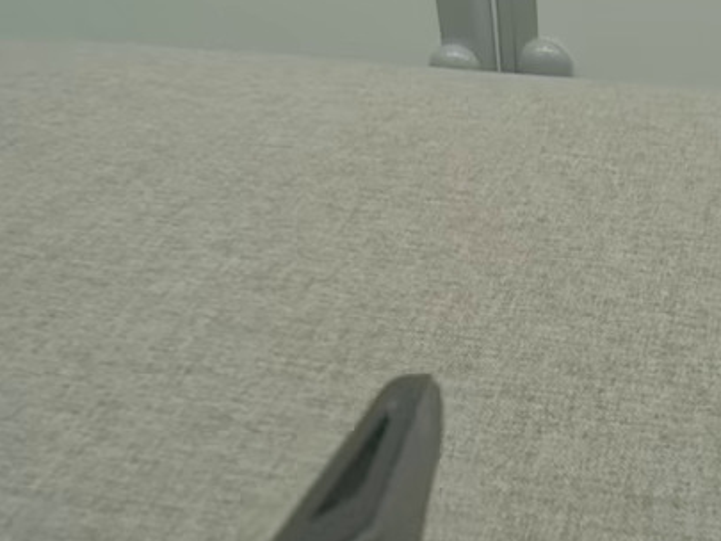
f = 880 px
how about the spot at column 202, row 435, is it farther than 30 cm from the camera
no
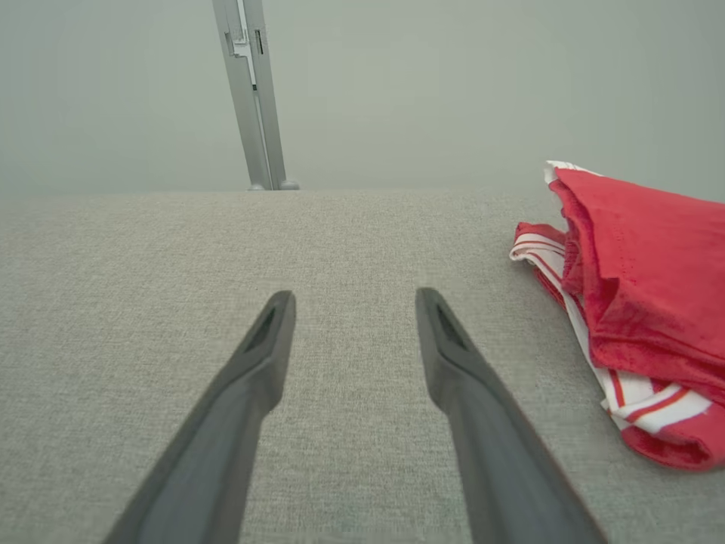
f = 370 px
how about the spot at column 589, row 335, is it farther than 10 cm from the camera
yes
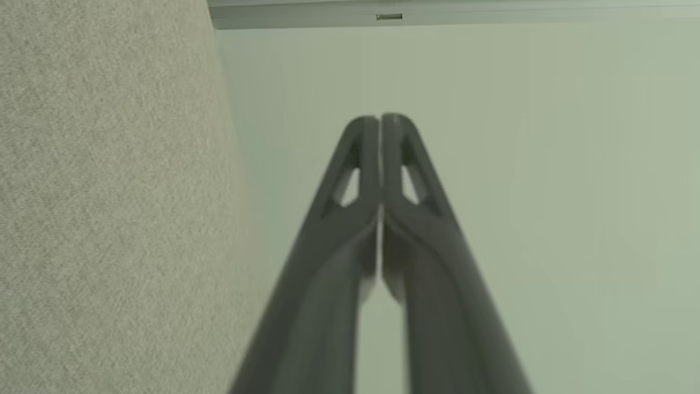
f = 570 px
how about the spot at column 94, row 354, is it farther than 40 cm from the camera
no
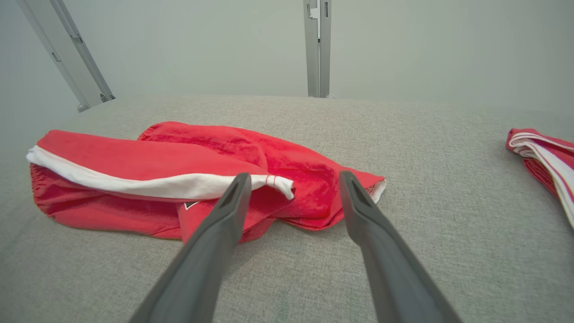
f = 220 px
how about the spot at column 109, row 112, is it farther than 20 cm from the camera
yes
